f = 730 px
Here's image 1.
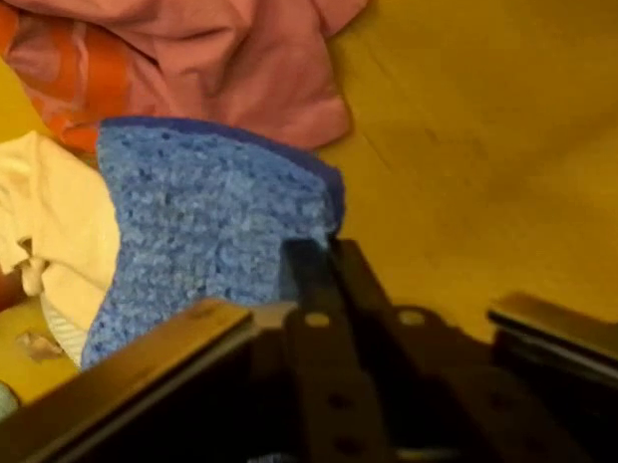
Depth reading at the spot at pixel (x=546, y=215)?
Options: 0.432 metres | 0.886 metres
0.432 metres

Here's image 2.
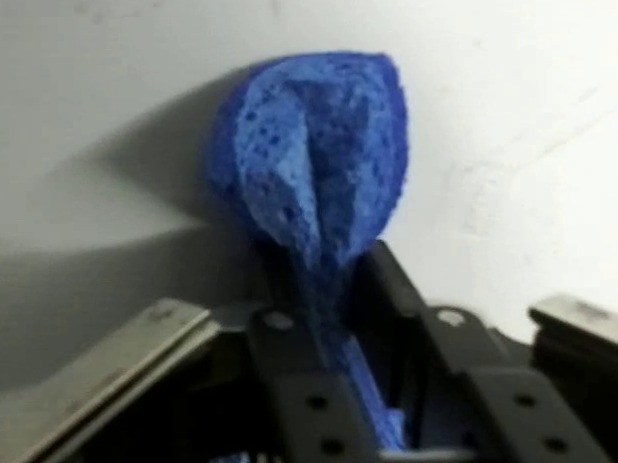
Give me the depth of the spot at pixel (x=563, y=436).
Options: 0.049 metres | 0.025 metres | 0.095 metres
0.095 metres

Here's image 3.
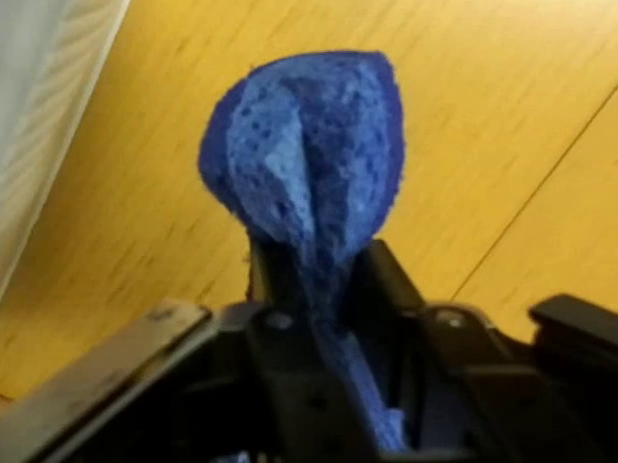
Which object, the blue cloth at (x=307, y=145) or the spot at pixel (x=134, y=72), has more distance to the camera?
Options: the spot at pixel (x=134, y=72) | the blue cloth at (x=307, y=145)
the spot at pixel (x=134, y=72)

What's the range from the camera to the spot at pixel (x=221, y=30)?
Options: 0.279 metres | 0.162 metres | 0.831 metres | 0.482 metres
0.279 metres

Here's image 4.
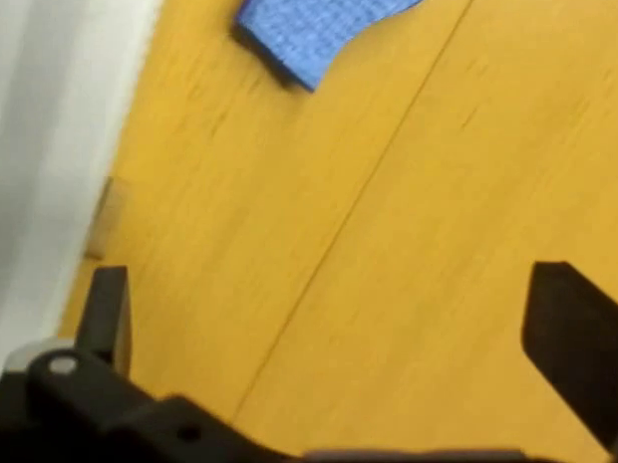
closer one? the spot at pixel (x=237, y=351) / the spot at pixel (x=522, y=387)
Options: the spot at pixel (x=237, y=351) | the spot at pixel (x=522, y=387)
the spot at pixel (x=237, y=351)

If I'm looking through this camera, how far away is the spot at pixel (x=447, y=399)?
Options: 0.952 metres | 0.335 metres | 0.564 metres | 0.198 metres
0.564 metres

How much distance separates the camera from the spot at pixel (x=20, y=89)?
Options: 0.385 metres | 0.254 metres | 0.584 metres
0.254 metres

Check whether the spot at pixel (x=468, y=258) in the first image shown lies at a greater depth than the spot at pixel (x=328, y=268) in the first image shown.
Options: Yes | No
Yes

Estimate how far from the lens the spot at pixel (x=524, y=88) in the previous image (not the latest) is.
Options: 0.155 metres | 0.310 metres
0.310 metres

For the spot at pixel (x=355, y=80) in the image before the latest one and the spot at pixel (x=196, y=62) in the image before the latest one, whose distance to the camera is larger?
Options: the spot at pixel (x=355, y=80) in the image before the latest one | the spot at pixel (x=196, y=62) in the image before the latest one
the spot at pixel (x=196, y=62) in the image before the latest one

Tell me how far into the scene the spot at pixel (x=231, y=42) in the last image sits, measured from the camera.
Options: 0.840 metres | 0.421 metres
0.421 metres

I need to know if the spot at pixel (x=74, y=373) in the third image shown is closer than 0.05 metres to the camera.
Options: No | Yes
No

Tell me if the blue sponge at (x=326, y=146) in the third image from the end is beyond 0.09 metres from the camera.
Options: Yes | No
Yes

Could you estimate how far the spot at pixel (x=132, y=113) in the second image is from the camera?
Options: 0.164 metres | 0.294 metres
0.164 metres

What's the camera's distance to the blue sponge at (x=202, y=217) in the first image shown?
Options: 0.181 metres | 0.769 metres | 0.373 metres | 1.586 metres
0.181 metres

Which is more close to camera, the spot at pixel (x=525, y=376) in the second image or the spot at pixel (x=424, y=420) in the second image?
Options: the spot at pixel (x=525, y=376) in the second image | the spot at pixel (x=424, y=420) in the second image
the spot at pixel (x=525, y=376) in the second image

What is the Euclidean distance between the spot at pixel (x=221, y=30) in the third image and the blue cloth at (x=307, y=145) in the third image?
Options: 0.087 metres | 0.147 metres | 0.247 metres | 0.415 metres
0.147 metres

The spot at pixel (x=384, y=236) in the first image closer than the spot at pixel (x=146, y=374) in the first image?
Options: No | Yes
No

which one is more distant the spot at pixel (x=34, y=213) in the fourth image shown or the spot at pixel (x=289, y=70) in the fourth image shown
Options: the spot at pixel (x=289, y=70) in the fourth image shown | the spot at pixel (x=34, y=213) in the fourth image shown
the spot at pixel (x=289, y=70) in the fourth image shown

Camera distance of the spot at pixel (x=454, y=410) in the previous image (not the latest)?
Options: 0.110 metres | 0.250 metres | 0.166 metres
0.110 metres

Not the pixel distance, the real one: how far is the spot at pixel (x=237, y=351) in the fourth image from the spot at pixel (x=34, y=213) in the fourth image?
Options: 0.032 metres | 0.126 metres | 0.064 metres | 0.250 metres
0.250 metres

